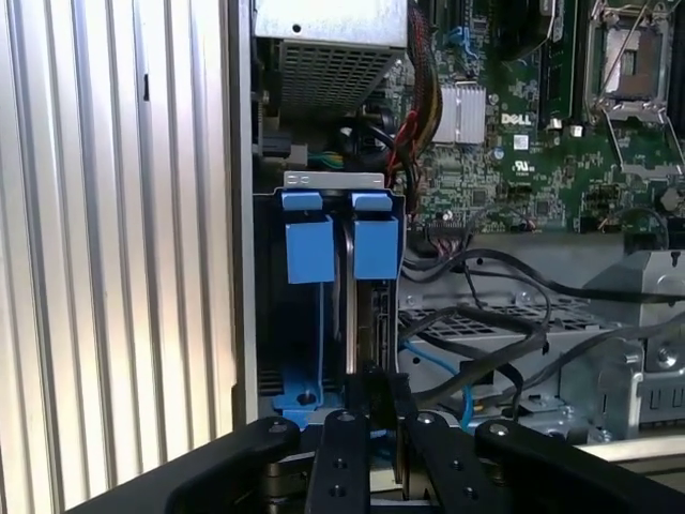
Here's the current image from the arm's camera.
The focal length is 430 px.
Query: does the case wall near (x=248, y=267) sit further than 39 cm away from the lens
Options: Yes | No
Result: No
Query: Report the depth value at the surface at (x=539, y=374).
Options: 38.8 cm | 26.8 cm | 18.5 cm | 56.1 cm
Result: 26.8 cm
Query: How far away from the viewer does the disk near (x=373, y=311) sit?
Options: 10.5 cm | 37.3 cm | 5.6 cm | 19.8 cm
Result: 19.8 cm
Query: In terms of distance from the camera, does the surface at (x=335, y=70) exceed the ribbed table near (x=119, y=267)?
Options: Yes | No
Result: No
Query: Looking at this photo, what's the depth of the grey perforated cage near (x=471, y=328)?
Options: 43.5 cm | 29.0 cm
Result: 29.0 cm
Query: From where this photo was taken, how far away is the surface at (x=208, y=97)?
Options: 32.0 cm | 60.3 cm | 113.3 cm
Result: 32.0 cm
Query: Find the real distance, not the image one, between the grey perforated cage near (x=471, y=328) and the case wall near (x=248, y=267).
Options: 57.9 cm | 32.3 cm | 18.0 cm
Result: 18.0 cm
